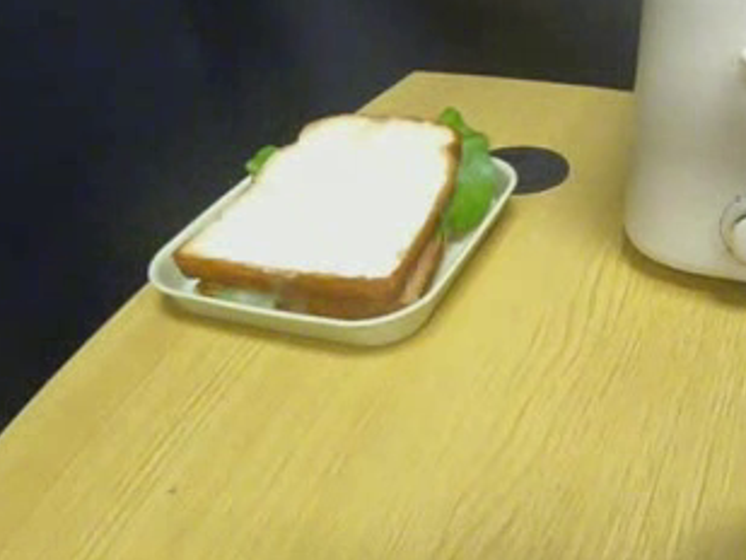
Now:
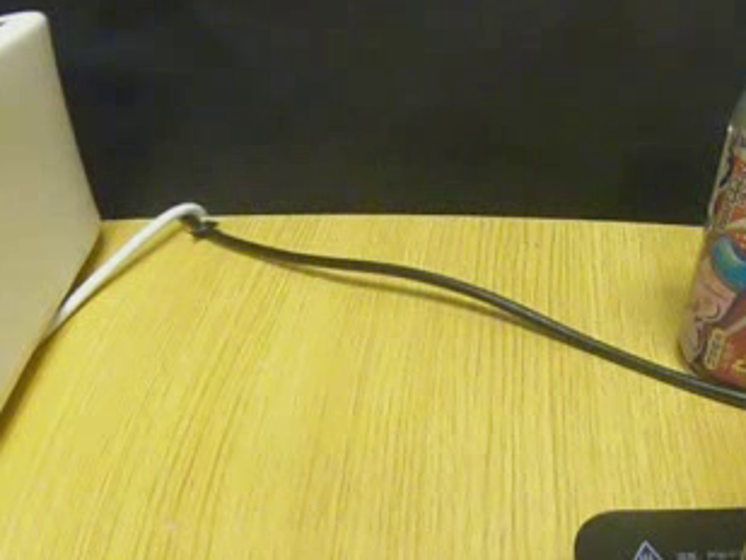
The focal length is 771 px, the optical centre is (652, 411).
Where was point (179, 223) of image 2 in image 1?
out of view
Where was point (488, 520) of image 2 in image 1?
out of view
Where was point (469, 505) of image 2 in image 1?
out of view
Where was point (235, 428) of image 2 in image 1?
out of view
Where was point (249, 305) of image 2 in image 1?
out of view
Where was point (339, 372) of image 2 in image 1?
out of view
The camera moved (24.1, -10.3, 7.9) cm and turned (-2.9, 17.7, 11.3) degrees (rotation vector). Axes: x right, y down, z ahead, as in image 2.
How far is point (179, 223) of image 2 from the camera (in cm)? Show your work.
Match in image 1: out of view, so can't triangulate
Depth ≈ 37.7 cm
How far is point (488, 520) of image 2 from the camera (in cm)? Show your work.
Match in image 1: out of view, so can't triangulate
Depth ≈ 27.2 cm
